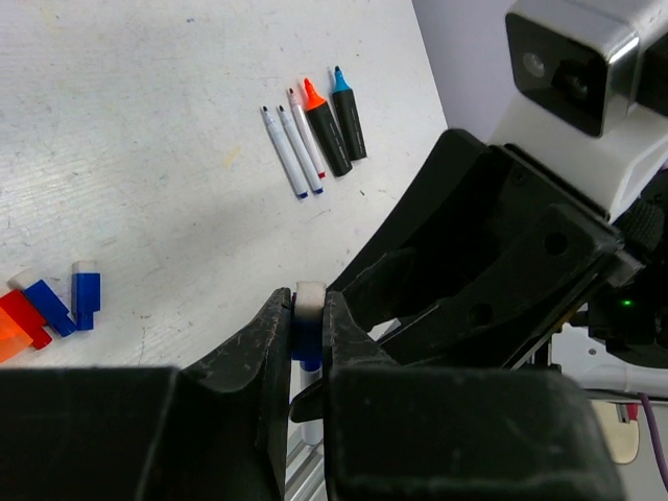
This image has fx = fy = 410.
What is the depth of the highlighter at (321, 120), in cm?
39.4
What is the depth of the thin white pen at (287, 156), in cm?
36.4
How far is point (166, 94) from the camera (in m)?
0.293
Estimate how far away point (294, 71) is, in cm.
39.6
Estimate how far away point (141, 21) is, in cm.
28.4
